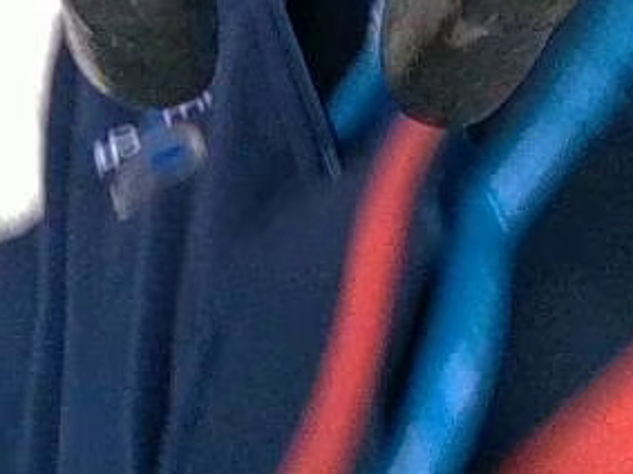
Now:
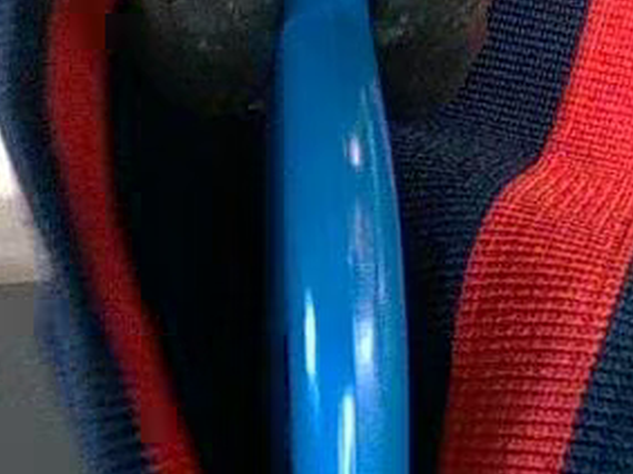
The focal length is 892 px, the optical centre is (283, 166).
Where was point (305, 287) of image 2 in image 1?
moved
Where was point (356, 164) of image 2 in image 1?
moved
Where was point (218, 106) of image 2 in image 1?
moved
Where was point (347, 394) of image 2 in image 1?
moved
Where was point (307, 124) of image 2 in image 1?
moved
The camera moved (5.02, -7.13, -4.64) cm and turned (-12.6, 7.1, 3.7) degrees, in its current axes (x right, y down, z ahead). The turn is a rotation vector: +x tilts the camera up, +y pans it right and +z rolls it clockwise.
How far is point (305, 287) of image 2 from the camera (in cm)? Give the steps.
Match in image 1: it moved, so can't triangulate
Estimated depth ≈ 6.9 cm
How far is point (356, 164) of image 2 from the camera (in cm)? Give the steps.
Match in image 1: it moved, so can't triangulate
Estimated depth ≈ 6.8 cm
